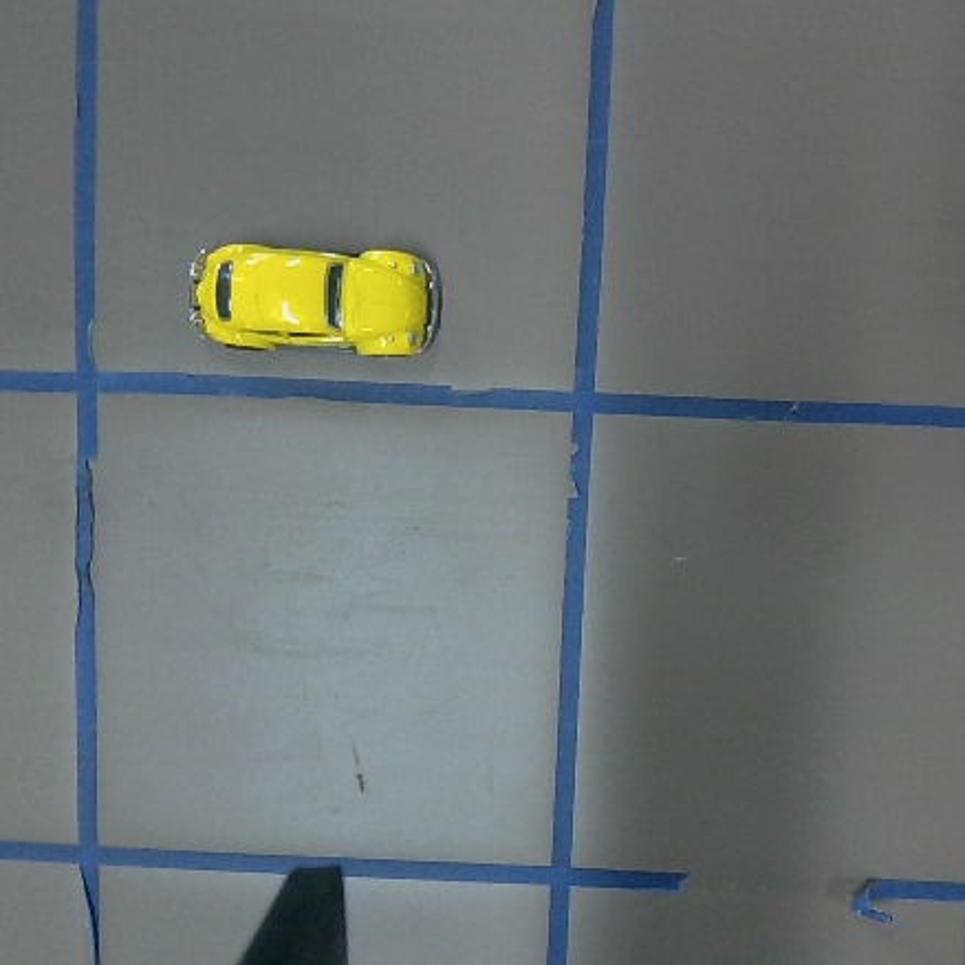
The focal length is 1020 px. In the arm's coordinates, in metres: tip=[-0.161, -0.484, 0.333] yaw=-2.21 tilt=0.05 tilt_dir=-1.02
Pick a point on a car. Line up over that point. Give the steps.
Car: pixel (371, 302)
Going straight down, the gripper lands at: (587, 601)
Offset right in the picture ≈ -0.094 m
Offset up in the picture ≈ 0.140 m
Picture right, in the arm's axes = (cos(yaw), sin(yaw)) = (cos(-2.21), sin(-2.21)) = (-0.597, -0.803)
Picture up, in the arm's axes = (-sin(yaw), cos(yaw)) = (0.803, -0.597)
Move = offset right * picture right + offset up * picture up = -0.094 * (-0.597, -0.803) + 0.140 * (0.803, -0.597) = (0.169, -0.008) m
Target = tip + move = (-0.161, -0.484) + (0.169, -0.008) = (0.008, -0.492) m
Distance to move = sqrt(0.169^2 + (-0.008)^2) = 0.169 m
Already lined up (within 0.02 m)? 0.169 >= 0.02, so no
